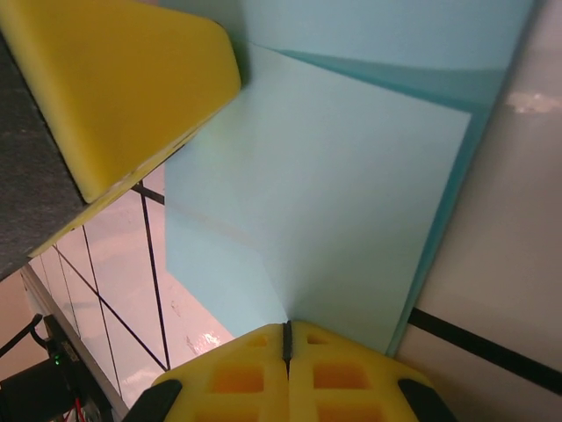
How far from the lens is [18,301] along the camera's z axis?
606 mm

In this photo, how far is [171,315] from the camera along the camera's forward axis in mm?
157

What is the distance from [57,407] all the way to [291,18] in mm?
444

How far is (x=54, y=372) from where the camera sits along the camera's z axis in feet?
1.22

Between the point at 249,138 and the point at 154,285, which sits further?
the point at 154,285

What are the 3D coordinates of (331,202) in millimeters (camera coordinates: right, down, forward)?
(11, -3, 75)

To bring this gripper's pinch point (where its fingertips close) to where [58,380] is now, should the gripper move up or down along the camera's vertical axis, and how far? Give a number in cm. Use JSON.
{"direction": "down", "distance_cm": 14.2}

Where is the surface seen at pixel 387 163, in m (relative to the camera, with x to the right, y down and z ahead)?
(0.020, -0.009, 0.064)

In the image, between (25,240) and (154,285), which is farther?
(154,285)

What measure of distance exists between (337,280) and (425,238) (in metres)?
0.03

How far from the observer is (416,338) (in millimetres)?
69

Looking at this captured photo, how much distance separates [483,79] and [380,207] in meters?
0.03

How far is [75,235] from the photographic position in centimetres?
24.8

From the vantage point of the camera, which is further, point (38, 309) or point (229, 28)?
point (38, 309)

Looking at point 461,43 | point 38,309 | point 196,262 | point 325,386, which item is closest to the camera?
point 461,43

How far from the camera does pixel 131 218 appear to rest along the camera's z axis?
0.527ft

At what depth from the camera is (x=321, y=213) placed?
78 mm

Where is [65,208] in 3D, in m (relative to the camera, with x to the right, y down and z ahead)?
(-0.037, -0.001, 0.060)

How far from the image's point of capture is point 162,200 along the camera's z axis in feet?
0.44

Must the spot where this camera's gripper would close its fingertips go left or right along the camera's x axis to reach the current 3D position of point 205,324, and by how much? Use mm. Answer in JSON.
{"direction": "left", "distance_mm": 31}

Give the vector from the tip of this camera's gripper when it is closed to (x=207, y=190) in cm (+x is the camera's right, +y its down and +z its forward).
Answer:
(-2.5, -4.2, 1.5)

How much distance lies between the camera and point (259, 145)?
0.283ft

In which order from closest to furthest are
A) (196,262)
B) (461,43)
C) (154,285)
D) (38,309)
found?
(461,43) → (196,262) → (154,285) → (38,309)

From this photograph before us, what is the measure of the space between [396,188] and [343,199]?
0.040 feet

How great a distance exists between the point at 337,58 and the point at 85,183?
0.165 ft

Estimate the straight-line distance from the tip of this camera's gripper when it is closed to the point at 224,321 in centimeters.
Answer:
3.8
